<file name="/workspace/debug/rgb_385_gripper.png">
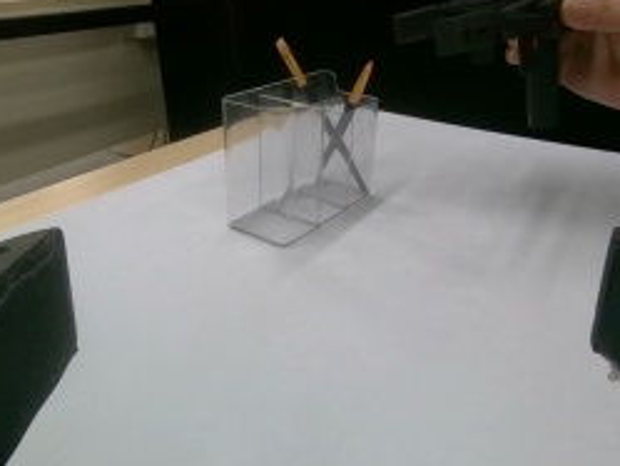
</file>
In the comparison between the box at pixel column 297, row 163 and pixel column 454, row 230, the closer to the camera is the box at pixel column 297, row 163.
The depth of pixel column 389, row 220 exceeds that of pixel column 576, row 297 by three inches.
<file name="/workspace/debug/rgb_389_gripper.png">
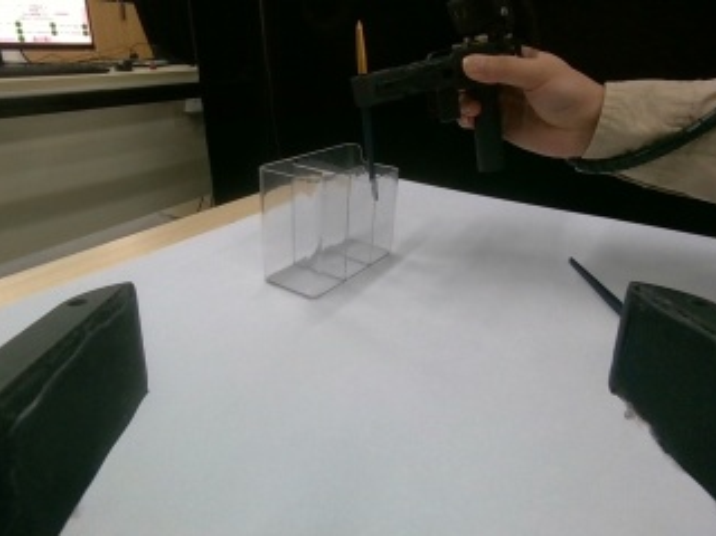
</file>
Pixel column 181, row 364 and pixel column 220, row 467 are four inches apart.
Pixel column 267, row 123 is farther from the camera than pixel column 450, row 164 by thirteen inches.
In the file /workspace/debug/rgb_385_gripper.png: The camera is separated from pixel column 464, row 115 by forty-six inches.
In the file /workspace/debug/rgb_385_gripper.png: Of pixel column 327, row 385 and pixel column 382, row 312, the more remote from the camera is pixel column 382, row 312.
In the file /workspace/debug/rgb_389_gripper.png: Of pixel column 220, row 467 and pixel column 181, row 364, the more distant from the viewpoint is pixel column 181, row 364.
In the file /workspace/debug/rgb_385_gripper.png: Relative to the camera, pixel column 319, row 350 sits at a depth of eleven inches.
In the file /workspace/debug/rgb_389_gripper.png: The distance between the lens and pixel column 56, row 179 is fifty-six inches.
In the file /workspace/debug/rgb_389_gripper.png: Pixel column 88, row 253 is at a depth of twenty inches.
